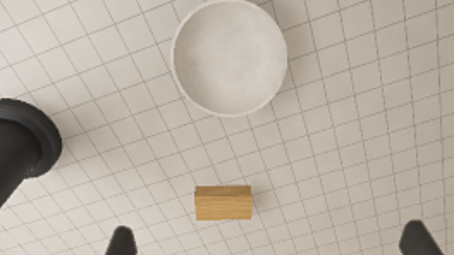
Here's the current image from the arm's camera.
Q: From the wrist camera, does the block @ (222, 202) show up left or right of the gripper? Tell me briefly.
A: From what I can see, left.
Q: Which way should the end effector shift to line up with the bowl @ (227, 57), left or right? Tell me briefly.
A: Left.
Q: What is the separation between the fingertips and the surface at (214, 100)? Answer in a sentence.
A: The surface at (214, 100) is 28.4cm away.
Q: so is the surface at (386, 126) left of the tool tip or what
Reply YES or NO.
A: NO.
